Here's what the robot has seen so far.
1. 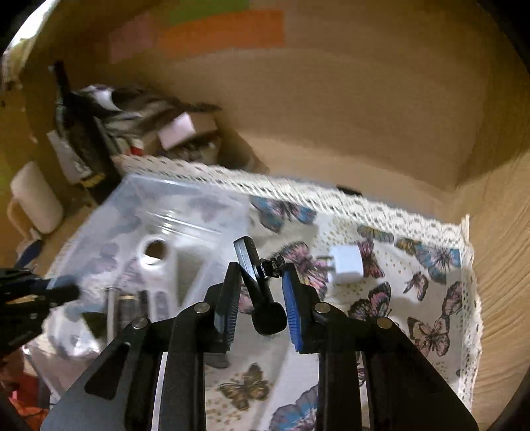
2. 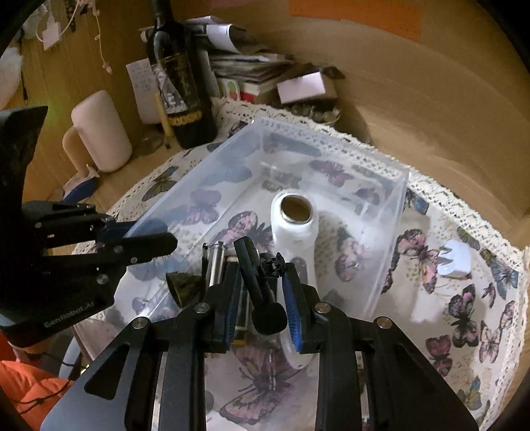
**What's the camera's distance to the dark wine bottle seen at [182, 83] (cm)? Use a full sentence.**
Relative to the camera, the dark wine bottle seen at [182, 83] sits at a depth of 22.5 cm.

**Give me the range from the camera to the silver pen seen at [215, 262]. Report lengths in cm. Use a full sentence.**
The range from the camera to the silver pen seen at [215, 262] is 17.1 cm.

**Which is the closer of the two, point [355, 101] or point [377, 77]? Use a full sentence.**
Of point [355, 101] and point [377, 77], the camera is closer to point [377, 77].

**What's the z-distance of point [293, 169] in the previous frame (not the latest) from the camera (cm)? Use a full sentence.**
Looking through the camera, point [293, 169] in the previous frame (not the latest) is about 34.4 cm away.

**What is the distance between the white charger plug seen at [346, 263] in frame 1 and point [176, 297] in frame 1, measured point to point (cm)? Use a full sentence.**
The vector from the white charger plug seen at [346, 263] in frame 1 to point [176, 297] in frame 1 has a length of 16.8 cm.

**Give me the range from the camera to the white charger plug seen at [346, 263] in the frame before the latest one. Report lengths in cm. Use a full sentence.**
The white charger plug seen at [346, 263] in the frame before the latest one sits 17.9 cm from the camera.

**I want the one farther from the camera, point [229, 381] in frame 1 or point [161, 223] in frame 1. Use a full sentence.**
Of point [229, 381] in frame 1 and point [161, 223] in frame 1, the more distant from the viewpoint is point [161, 223] in frame 1.

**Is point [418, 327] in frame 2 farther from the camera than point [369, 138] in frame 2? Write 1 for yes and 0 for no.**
0

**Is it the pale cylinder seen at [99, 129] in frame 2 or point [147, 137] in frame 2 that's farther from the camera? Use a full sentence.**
Between the pale cylinder seen at [99, 129] in frame 2 and point [147, 137] in frame 2, the more distant from the lens is point [147, 137] in frame 2.

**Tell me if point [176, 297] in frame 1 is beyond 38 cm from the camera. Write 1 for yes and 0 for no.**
0

